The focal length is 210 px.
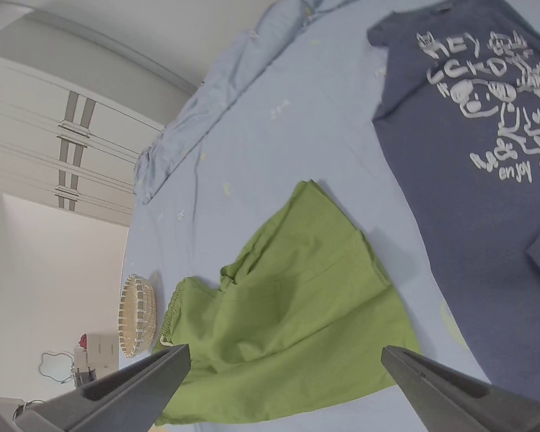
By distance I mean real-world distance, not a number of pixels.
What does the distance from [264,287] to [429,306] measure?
6.99 inches

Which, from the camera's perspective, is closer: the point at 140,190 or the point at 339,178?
the point at 339,178

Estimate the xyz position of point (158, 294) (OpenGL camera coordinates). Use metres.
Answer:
(-0.341, -0.228, -0.567)

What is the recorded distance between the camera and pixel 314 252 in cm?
24.7

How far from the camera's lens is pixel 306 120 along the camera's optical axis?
0.353 meters

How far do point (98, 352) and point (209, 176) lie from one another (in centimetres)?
330.2

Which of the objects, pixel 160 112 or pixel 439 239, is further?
pixel 160 112

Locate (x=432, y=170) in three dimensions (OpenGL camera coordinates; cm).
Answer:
(16.7, 5.2, -18.3)

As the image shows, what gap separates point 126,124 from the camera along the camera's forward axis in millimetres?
1156

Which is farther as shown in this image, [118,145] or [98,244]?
[98,244]

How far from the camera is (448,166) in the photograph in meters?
0.173

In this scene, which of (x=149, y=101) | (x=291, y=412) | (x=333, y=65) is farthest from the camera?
(x=149, y=101)

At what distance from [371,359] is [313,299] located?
0.297ft

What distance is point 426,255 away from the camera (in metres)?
0.165

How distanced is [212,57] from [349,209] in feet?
5.369

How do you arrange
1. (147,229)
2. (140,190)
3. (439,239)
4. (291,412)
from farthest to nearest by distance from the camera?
(140,190), (147,229), (291,412), (439,239)

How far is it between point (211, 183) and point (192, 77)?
4.608ft

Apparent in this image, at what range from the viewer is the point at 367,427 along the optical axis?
5.18 inches

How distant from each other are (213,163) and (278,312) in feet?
1.420

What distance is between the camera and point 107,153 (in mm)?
1307

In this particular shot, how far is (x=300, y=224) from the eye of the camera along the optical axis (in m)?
0.276

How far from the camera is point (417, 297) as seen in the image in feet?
0.516

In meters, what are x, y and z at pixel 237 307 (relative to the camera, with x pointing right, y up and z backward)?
(-0.038, -0.104, -0.226)
